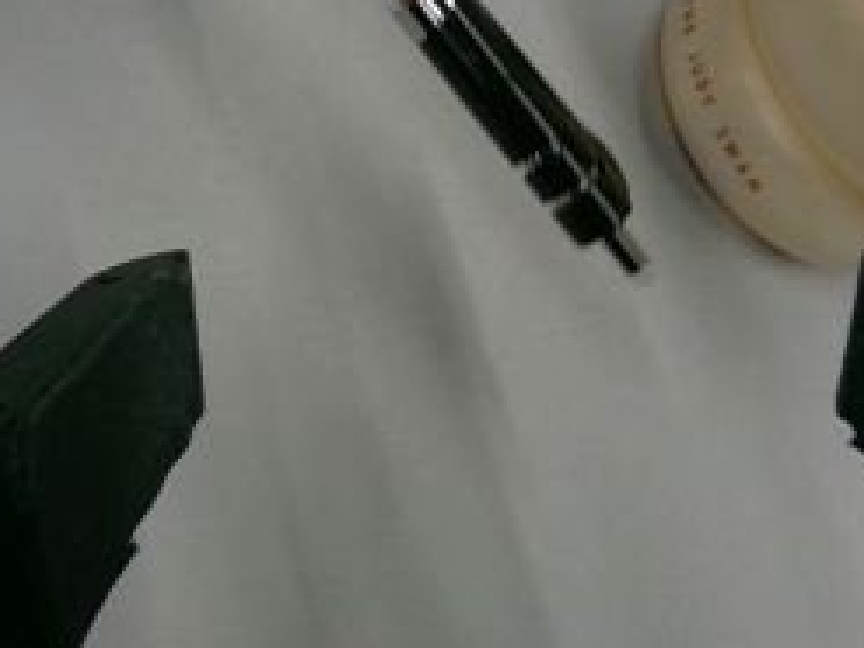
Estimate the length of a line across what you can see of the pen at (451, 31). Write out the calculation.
True size ≈ 1.1 cm
Opposite edges: (426, 52), (481, 8)
Size in the image = √((481 − 426)² + (52 − 8)²) = 70 px
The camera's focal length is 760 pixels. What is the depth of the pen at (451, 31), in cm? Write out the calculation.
Depth = focal length × true size / size in the image = 760 × 1.1 / 70 = 11.9 cm
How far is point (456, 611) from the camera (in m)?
0.142
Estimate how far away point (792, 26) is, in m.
0.161
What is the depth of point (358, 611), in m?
0.136
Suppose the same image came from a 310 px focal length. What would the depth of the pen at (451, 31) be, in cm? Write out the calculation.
Depth = focal length × true size / size in the image = 310 × 1.1 / 70 = 4.9 cm
